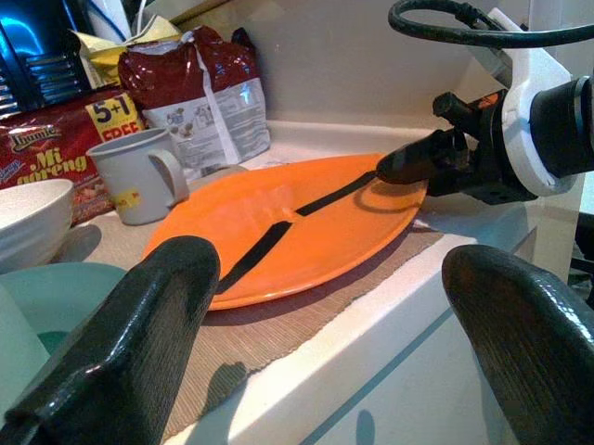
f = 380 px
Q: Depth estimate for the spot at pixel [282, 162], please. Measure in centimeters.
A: 46.5 centimeters
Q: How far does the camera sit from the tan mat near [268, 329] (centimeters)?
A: 20.0 centimeters
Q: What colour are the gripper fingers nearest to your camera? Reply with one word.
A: Black
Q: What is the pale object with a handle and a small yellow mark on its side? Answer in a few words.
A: A mug.
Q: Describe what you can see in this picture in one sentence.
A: Another robot gripper is at the edge of an orange plate with a dark stripe on a countertop, with a mug, a bowl and food packets behind it and two dark gripper fingers in the foreground.
